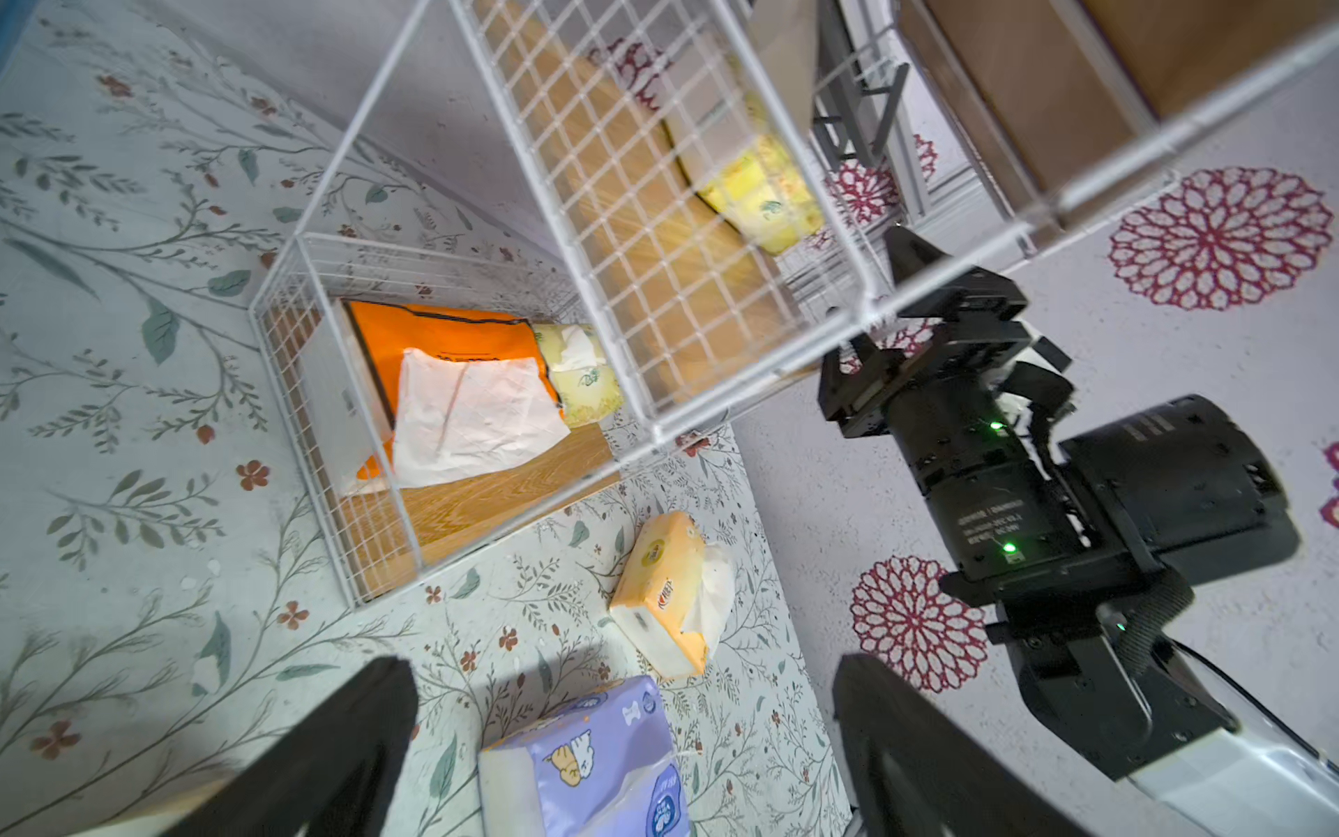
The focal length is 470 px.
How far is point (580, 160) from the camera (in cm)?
17.4
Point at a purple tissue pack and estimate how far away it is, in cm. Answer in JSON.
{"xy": [583, 774], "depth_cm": 29.0}
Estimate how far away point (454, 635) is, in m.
0.323
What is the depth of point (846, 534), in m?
0.782
